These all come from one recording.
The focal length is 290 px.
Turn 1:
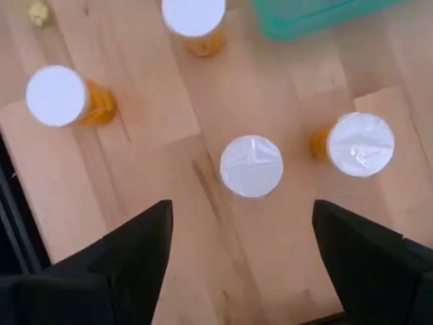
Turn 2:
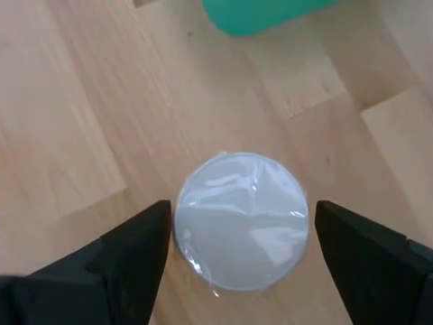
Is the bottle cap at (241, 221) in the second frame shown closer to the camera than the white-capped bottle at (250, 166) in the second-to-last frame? Yes
